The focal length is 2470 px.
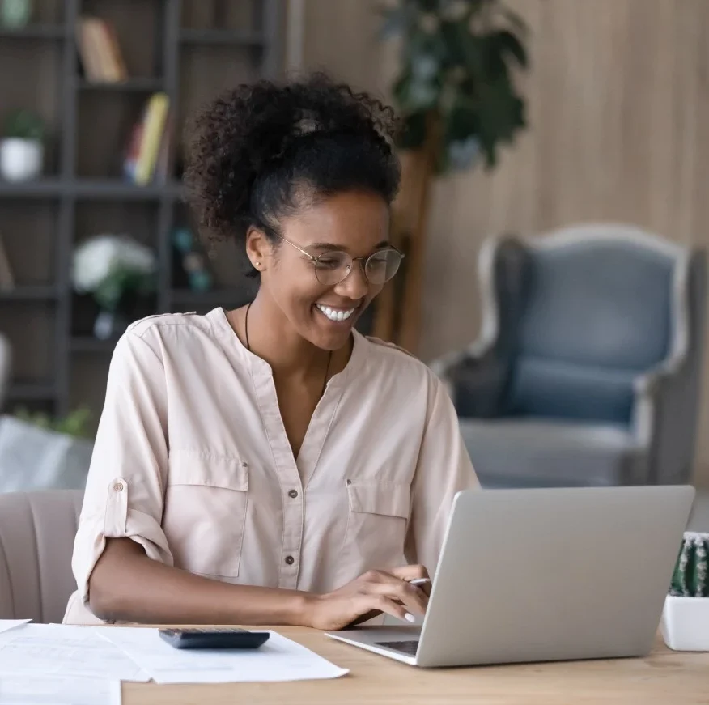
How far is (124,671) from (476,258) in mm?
9780

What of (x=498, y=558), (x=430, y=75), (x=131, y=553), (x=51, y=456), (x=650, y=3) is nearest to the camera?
(x=498, y=558)

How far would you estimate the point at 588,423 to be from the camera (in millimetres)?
9384

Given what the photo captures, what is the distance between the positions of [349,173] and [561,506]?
111cm

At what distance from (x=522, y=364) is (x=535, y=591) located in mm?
7208

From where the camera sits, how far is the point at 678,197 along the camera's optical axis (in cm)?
1220

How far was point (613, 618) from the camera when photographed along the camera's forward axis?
2534mm

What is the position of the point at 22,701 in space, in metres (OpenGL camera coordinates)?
(-0.28, -0.29, -2.08)

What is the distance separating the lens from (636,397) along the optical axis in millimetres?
8617

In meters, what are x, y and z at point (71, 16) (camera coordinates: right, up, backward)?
(-1.13, 1.34, -9.87)

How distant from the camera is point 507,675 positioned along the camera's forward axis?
2.39 metres

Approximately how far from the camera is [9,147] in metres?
9.96

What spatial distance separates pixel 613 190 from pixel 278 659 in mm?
9913

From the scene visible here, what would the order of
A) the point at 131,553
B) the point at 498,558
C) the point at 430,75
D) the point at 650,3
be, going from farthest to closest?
the point at 650,3 > the point at 430,75 > the point at 131,553 > the point at 498,558

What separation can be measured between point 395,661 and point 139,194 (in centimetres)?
778

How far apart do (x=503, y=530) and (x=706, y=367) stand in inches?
391

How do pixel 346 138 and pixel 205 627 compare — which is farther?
pixel 346 138

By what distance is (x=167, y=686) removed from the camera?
2.17 m

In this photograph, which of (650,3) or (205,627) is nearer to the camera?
(205,627)

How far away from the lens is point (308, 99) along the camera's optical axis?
3.61 meters

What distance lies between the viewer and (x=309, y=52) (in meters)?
11.3

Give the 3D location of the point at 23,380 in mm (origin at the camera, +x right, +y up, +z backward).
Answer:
(-1409, -117, -10544)
